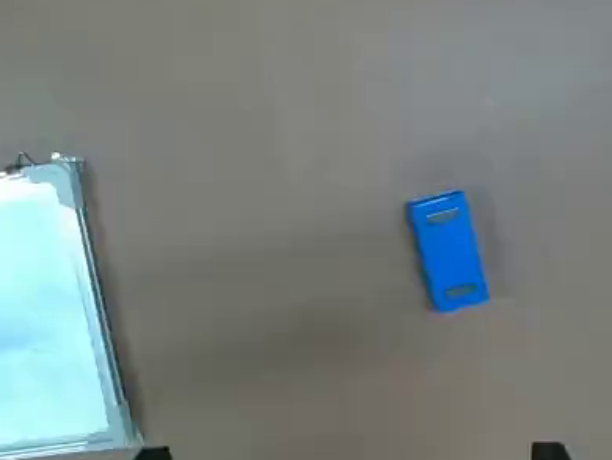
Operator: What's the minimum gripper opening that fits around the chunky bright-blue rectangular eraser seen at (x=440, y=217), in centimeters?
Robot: 5.4 centimetres.
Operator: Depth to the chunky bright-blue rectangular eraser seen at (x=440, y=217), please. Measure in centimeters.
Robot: 56.4 centimetres.
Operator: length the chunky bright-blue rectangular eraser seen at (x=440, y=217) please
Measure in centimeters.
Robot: 10.8 centimetres.
